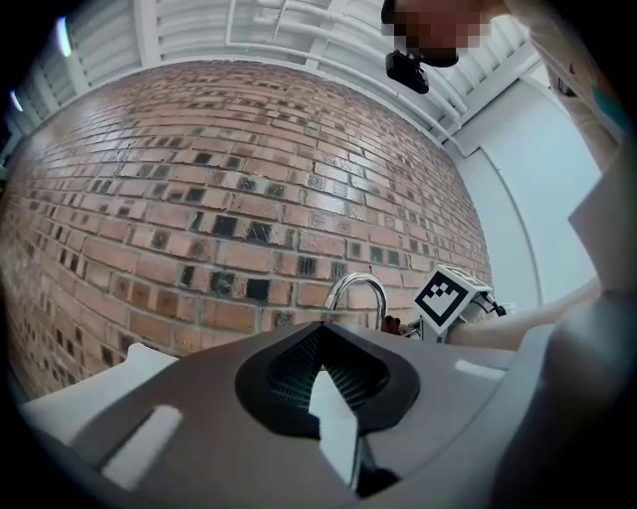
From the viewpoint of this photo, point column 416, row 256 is 0.477 m away.
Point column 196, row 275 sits 0.252 m from the camera.
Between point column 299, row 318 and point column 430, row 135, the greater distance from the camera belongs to point column 430, row 135.
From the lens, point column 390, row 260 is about 0.428 m away.
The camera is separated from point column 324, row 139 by 0.476 m.
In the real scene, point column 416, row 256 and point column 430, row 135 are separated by 1.625 m, point to point.
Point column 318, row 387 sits 0.264 m from the camera.
